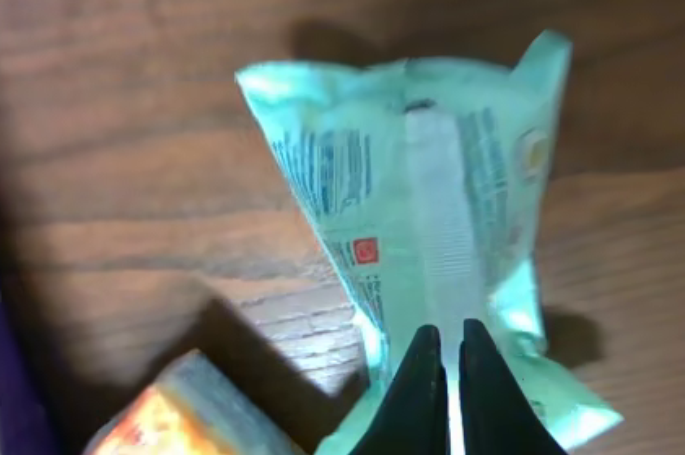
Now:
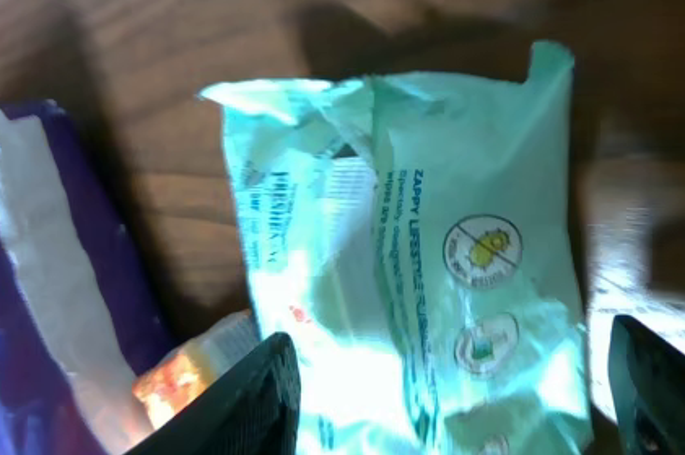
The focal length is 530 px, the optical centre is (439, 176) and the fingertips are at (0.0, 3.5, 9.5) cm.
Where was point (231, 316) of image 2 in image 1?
[178, 358]
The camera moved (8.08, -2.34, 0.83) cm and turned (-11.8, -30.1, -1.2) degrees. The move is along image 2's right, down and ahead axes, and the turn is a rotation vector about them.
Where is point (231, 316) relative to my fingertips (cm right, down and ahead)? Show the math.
Same point in image 1: (178, 358)
Lens distortion: small
Corrected for the turn = (178, 358) rotated by (11.8, 30.1, 1.2) degrees = (478, 227)
Shift in x = 478 − 231 = 247 px
Pixels from centre = 478 − 439 = 39 px
Depth = (focal length × move right − pixels from centre × move ahead) ÷ shift = (530 × 8.08 − 39 × 0.83) ÷ 247 = (4282.4 − 32.37) ÷ 247 = 4250.03 ÷ 247 = 17.2 cm
Right of the camera = (x − centre x) × depth ÷ focal length = (231 − 439) × 17.2 ÷ 530 = -6.8 cm
Down from the camera = (y − centre y) × depth ÷ focal length = (316 − 176) × 17.2 ÷ 530 = 4.5 cm
Offset = (right, down, depth) − fingertips = (-6.8, 4.5, 17.2) − (0.0, 3.5, 9.5) = (-6.8, 1.0, 7.7) cm
Between the fingers? no
